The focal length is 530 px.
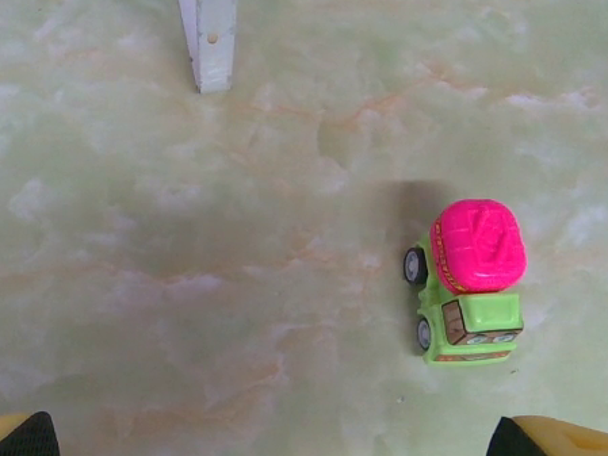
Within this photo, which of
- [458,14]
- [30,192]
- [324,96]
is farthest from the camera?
[458,14]

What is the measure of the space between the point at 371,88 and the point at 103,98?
0.10 metres

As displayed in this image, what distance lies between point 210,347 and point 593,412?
0.452 ft

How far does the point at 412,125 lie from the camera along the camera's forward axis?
211 mm

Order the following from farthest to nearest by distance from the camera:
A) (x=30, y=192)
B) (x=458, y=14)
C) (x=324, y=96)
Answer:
(x=458, y=14), (x=324, y=96), (x=30, y=192)

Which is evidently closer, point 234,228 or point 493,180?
point 234,228

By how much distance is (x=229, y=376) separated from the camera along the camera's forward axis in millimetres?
172

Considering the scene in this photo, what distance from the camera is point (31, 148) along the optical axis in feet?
0.59

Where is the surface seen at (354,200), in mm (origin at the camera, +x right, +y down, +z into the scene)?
(18, -10, 198)

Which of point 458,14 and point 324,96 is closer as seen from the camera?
point 324,96

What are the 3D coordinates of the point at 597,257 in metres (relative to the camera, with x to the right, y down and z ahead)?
(0.113, 0.012, 0.211)

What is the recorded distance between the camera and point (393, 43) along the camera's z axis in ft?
0.72

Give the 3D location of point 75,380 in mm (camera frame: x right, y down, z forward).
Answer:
(-72, 48, 162)

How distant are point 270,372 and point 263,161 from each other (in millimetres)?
75

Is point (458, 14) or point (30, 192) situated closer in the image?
point (30, 192)

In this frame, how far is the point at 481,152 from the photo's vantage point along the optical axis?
21.4 centimetres

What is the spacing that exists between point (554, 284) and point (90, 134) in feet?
0.59

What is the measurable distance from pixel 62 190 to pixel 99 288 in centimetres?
3.7

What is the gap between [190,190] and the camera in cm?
18.6

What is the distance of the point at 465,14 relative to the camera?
0.23 m

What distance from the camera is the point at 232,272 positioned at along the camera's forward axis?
18.1 centimetres

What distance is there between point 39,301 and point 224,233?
6.4 cm

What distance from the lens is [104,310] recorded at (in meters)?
0.17
